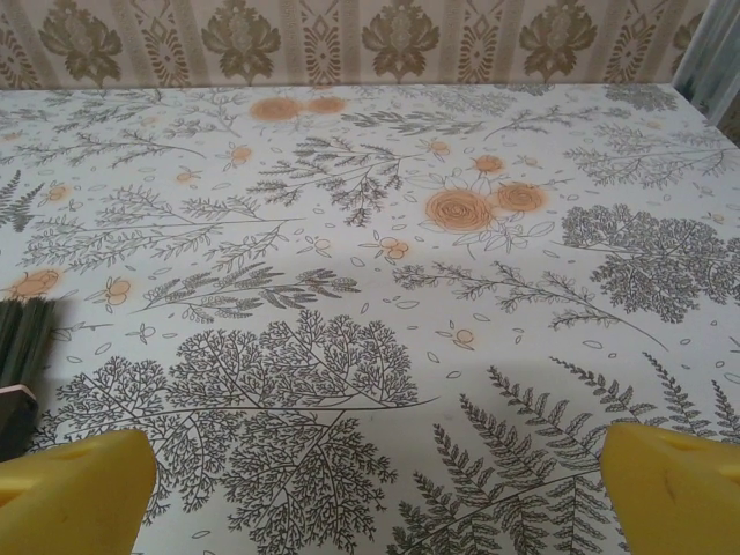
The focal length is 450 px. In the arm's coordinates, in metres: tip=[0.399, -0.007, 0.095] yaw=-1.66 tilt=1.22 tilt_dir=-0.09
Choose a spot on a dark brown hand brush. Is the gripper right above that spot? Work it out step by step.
Dark brown hand brush: at (24, 320)
Spot straight below the gripper: (379, 552)
Offset right in the picture ≈ -0.161 m
Offset up in the picture ≈ 0.091 m
Picture right, in the arm's axes = (cos(yaw), sin(yaw)) = (cos(-1.66), sin(-1.66)) = (-0.089, -0.996)
Picture up, in the arm's axes = (-sin(yaw), cos(yaw)) = (0.996, -0.089)
Move = offset right × picture right + offset up × picture up = -0.161 × (-0.089, -0.996) + 0.091 × (0.996, -0.089) = (0.105, 0.152) m
Target = tip + move = (0.399, -0.007) + (0.105, 0.152) = (0.504, 0.145) m
Distance to move = √(0.105² + 0.152²) = 0.185 m
Lined up (within 0.02 m)? 0.185 ≥ 0.02, so no
